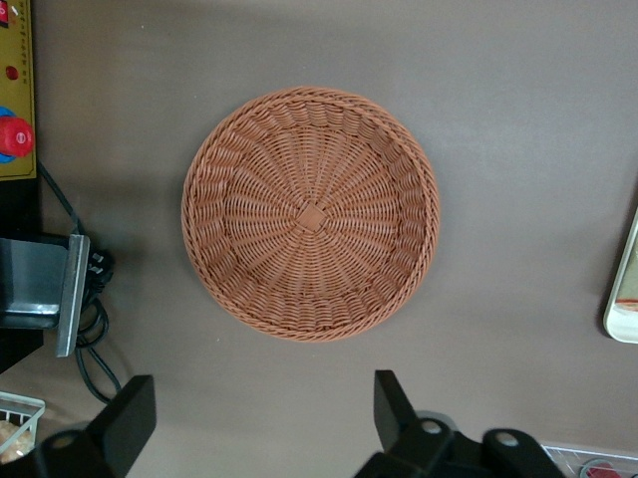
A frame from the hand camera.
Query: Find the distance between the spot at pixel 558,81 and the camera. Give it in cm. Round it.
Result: 45
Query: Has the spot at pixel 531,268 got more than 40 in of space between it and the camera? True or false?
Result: false
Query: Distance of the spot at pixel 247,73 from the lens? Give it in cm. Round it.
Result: 45
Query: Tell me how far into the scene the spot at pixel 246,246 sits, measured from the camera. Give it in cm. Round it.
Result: 49
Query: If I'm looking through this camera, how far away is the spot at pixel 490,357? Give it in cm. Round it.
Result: 54
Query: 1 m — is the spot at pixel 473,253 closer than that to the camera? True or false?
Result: true
